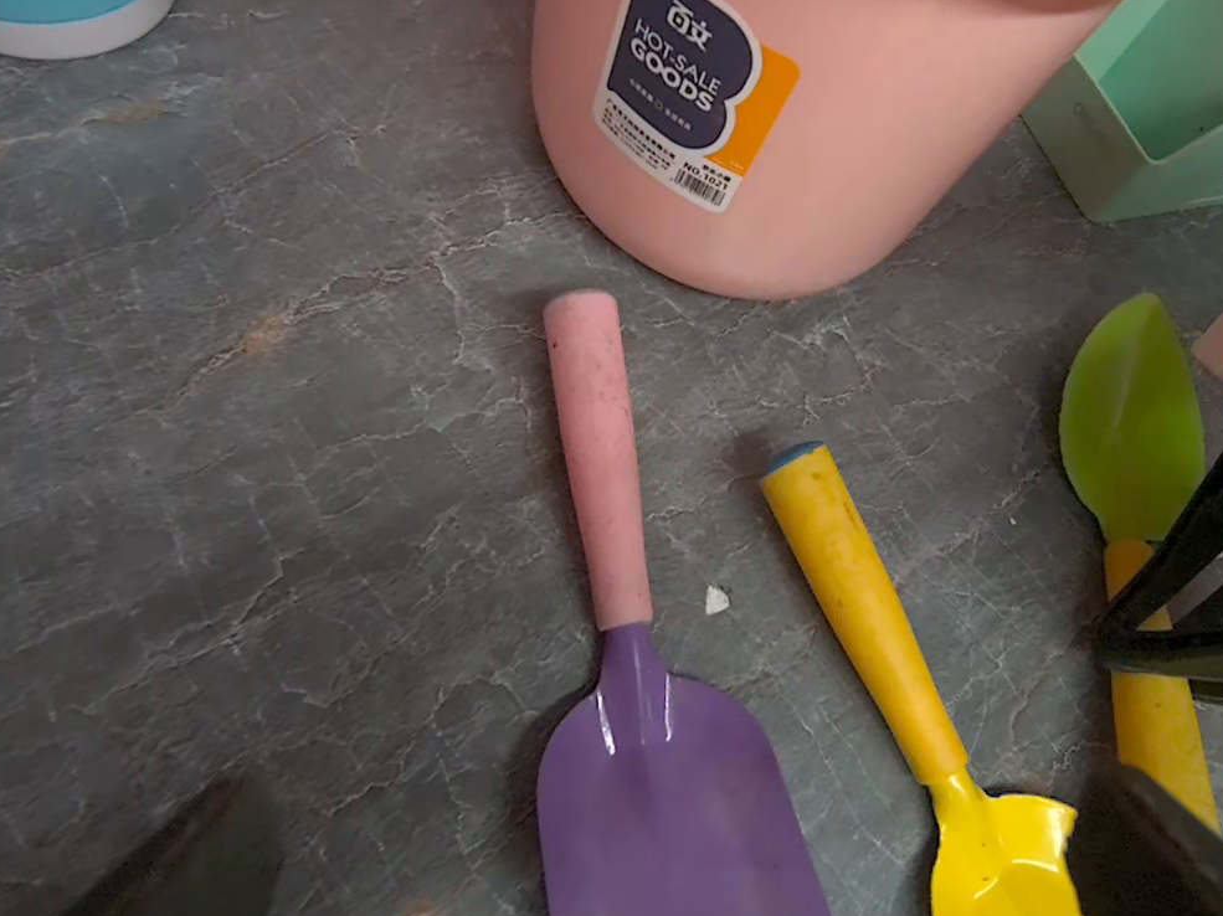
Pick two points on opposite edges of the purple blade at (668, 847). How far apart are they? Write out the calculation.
Actual size ~ 6.9 cm
Edge pixels: (548, 891), (791, 804)
Size in the image = sqrt((791 - 548)**2 + (891 - 804)**2) = 258 px
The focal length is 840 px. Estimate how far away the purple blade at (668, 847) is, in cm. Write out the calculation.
Distance from the camera = focal length * actual size / size in the image = 840 * 6.9 / 258 = 22.5 cm
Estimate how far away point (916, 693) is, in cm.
25.6
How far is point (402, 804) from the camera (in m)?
0.223
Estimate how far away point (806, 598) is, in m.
0.283
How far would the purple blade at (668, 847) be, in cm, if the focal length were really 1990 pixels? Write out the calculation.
Distance from the camera = focal length * actual size / size in the image = 1990 * 6.9 / 258 = 53.2 cm
